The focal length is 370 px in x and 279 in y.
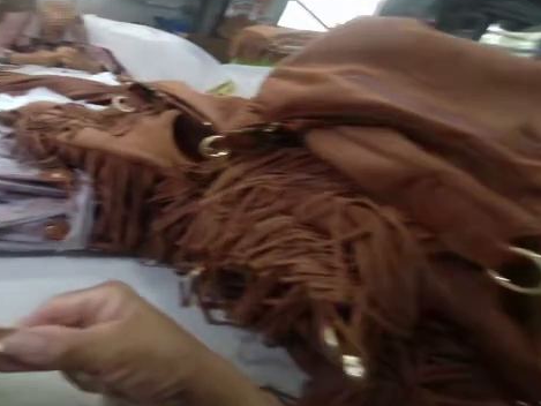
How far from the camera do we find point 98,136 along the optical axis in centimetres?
37.6

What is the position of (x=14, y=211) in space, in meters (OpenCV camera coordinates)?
(-0.273, 0.023, 0.354)

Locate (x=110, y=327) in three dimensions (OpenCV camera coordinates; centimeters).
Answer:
(-8.4, 9.0, 20.4)

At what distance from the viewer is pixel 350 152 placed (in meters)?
0.363

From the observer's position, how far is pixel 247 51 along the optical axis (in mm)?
1425

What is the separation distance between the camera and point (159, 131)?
18.01 inches

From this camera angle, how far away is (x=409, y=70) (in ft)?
1.306

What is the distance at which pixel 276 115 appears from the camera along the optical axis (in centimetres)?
36.3

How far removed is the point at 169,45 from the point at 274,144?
1.904 feet

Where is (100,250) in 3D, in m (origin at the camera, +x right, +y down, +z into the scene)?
(-0.186, 0.079, 0.408)

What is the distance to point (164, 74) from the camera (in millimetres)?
860

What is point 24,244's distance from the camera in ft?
1.156

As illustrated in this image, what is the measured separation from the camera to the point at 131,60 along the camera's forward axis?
804mm
